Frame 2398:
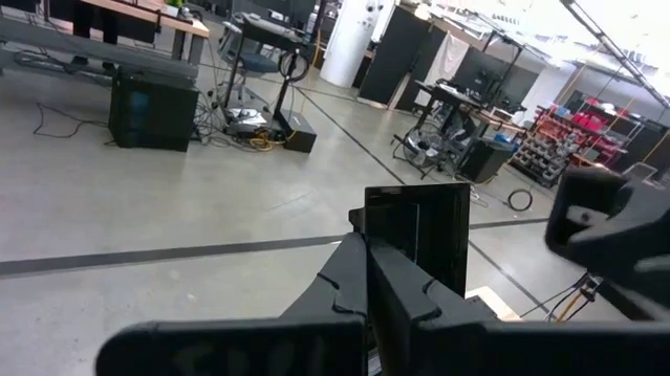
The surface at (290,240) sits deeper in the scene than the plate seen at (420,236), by 2.0 m.
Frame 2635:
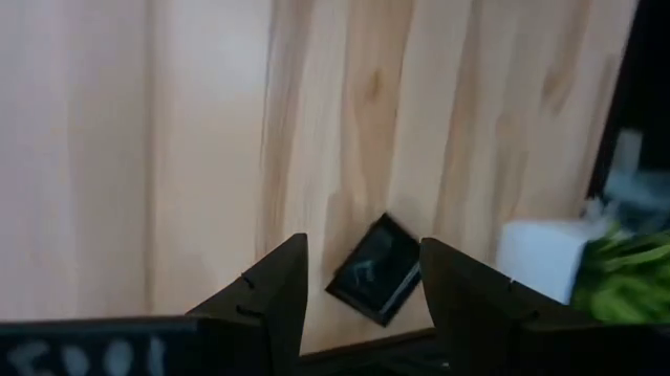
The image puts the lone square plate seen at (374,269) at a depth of 0.2 m.
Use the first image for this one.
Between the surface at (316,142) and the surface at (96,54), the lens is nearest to the surface at (96,54).
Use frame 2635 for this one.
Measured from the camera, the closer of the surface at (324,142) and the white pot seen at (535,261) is the surface at (324,142).
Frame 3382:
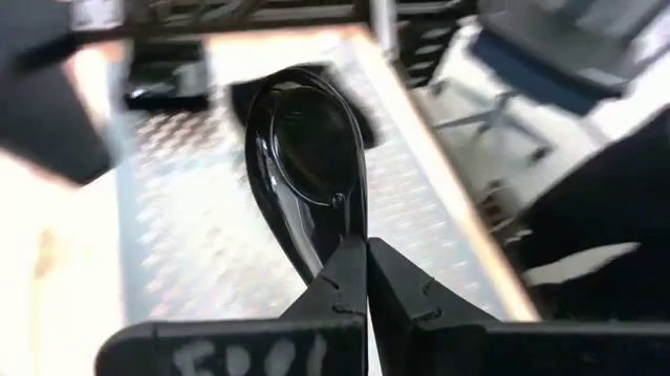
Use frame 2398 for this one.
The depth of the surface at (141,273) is 1.5 m.
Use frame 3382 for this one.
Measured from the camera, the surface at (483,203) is 0.4 m away.
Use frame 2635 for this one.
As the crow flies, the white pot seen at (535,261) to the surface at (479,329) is 0.2 m.
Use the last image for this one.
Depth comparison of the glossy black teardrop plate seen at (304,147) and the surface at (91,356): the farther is the surface at (91,356).
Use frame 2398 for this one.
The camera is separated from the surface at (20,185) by 1.7 m.
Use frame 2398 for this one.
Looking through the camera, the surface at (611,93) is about 5.0 m away.
